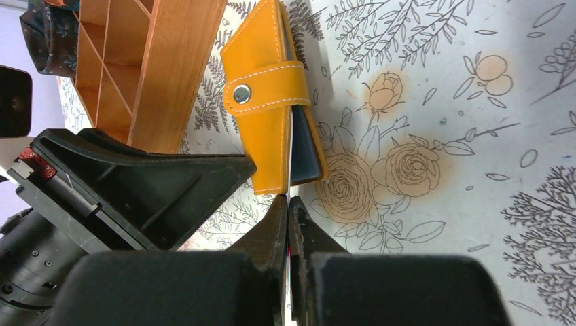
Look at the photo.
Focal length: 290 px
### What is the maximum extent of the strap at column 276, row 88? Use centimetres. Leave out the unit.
4.9

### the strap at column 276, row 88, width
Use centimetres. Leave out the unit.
2.2

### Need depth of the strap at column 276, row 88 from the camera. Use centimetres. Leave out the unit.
15.2

